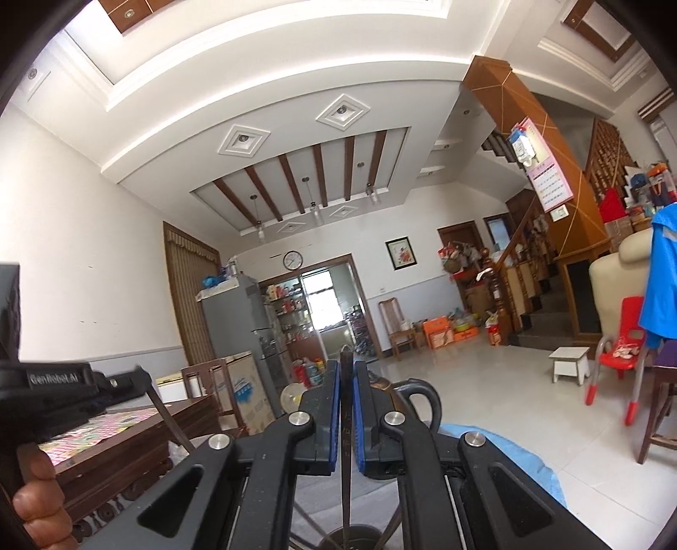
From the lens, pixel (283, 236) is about 4751 mm away.
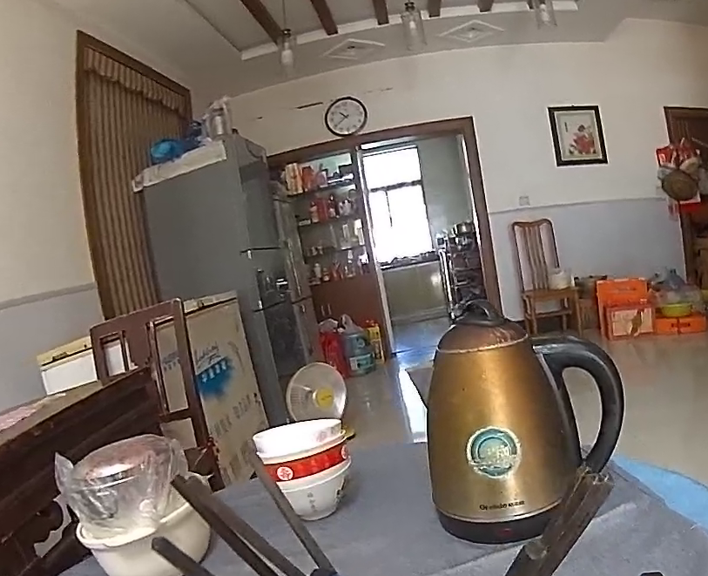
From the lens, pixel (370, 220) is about 4881 mm away.
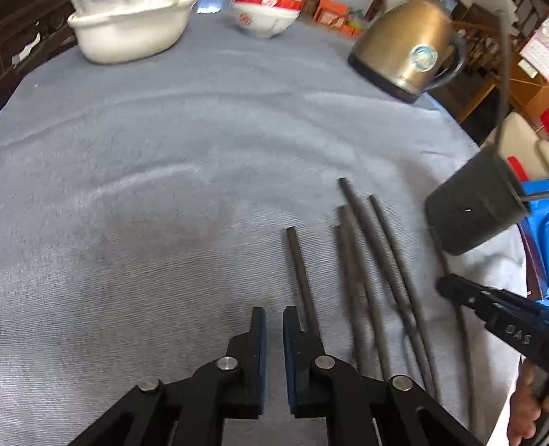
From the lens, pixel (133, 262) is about 133 mm away.
